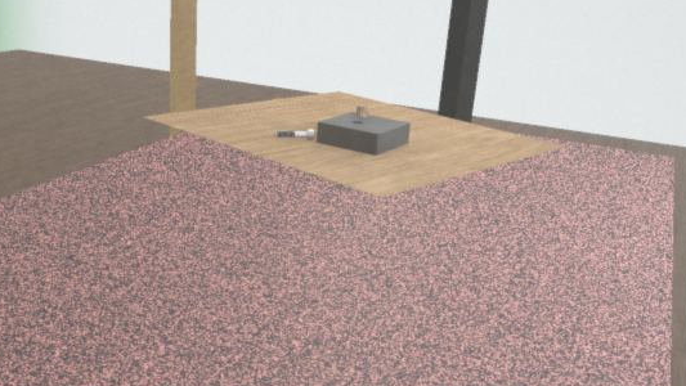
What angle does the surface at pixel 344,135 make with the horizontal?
90 deg
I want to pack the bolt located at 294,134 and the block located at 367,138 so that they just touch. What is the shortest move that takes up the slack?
0.3 inches
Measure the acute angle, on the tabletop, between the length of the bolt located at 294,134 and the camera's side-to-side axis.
15 deg
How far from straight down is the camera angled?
73 deg
